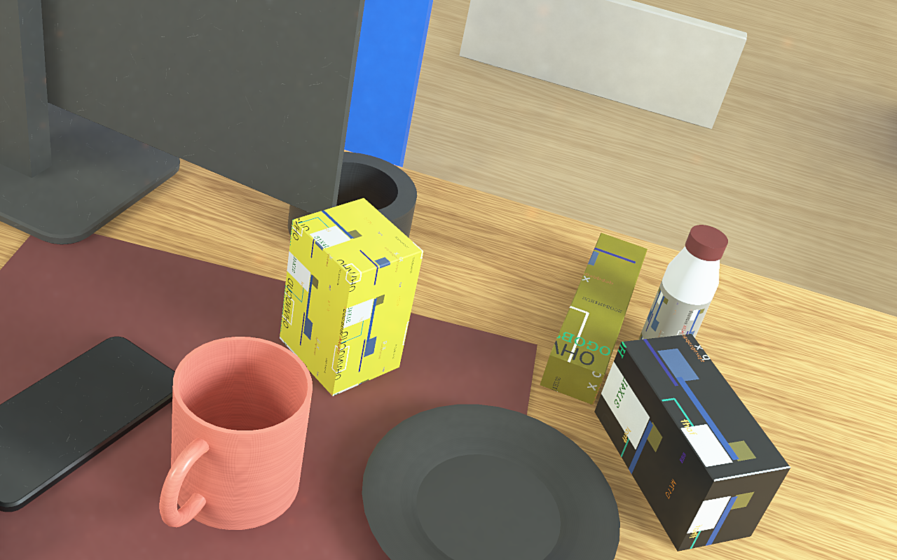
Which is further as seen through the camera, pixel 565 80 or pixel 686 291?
pixel 565 80

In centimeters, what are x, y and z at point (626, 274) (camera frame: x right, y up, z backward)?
(15.5, 0.5, -90.4)

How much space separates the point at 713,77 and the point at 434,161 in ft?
2.861

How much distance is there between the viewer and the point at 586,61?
9.625 feet

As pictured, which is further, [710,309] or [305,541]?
[710,309]

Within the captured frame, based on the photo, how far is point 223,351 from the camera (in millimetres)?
671

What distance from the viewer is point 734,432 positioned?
0.709 metres

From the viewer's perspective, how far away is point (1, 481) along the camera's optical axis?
0.650 meters

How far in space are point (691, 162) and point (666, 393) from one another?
7.065 ft

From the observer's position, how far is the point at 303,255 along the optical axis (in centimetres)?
74.2

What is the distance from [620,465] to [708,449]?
0.314 ft

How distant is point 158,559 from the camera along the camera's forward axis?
0.637 m

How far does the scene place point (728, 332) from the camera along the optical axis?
36.33 inches

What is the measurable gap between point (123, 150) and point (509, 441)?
0.462 metres

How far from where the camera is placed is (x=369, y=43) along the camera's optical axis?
2116 mm

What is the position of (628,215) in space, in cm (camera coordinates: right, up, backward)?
(44.0, 15.6, -252.2)
